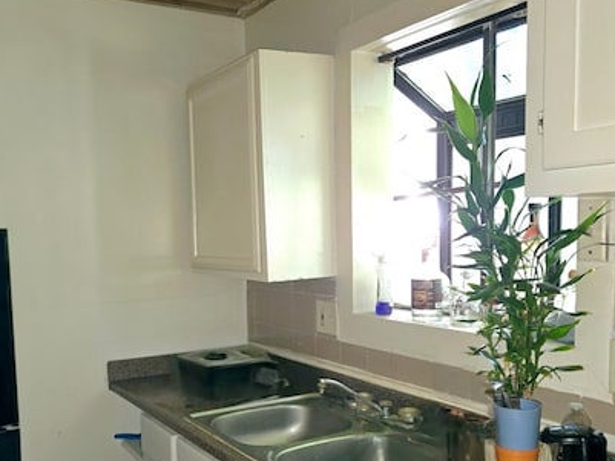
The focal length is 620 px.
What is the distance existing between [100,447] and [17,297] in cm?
70

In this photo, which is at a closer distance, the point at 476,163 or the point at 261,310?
the point at 476,163

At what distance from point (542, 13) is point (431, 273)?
1016mm

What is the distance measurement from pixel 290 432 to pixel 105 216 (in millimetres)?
1111

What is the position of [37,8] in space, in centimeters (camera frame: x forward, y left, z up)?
(228, 102, 84)

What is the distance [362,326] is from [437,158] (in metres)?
0.63

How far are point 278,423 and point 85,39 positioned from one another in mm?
1633

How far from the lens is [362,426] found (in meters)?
1.86

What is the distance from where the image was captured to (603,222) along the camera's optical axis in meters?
1.43

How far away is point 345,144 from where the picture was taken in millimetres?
2129

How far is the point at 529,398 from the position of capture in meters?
1.32

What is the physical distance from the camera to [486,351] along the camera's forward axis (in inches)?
56.3

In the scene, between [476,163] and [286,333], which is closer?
[476,163]

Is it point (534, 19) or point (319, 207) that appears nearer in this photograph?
point (534, 19)

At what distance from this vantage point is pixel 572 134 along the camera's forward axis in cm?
118

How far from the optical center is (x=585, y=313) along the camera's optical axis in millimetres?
1366

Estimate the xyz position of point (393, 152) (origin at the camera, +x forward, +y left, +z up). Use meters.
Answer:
(2.20, -0.29, 0.27)

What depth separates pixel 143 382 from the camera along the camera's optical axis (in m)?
2.40

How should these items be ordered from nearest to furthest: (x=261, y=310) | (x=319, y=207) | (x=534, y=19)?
(x=534, y=19)
(x=319, y=207)
(x=261, y=310)

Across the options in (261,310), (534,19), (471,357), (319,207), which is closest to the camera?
(534,19)

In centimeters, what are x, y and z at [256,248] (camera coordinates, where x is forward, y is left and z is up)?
(210, 17, -6)

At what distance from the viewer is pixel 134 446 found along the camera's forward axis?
90.3 inches

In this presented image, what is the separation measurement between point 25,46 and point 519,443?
6.88 feet
